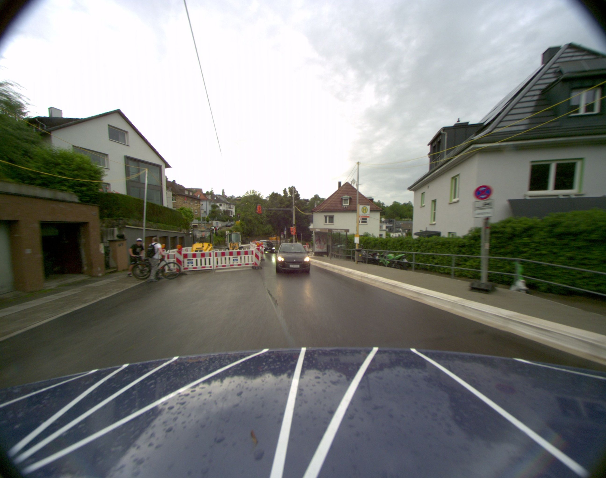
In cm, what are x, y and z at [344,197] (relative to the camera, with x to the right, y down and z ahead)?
(628, -693, 3342)

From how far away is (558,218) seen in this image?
6.48 meters

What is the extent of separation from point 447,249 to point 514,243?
2572 millimetres

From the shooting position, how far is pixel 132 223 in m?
13.3

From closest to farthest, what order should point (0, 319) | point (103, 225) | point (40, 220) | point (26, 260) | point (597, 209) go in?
1. point (0, 319)
2. point (26, 260)
3. point (40, 220)
4. point (597, 209)
5. point (103, 225)

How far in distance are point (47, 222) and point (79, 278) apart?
9.82ft

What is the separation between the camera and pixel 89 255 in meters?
9.04

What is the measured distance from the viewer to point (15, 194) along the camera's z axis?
21.6ft

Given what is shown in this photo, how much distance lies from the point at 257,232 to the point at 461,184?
71711 mm

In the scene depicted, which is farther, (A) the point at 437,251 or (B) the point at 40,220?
(A) the point at 437,251

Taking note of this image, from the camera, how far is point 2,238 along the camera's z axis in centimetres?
606

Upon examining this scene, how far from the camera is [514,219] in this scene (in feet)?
28.9

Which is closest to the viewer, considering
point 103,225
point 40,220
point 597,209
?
point 40,220

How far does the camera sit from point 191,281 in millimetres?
9042

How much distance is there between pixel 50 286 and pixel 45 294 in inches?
56.3

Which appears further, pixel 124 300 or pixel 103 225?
pixel 103 225

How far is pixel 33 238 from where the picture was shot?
6627mm

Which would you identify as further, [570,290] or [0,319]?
[570,290]

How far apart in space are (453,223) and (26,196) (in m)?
17.5

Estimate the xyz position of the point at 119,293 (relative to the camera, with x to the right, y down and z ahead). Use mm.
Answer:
(-6252, 1768, 7185)

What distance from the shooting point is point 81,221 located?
858cm

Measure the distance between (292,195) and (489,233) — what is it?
25732mm

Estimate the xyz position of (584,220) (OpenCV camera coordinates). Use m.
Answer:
(7.98, -0.59, 6.05)
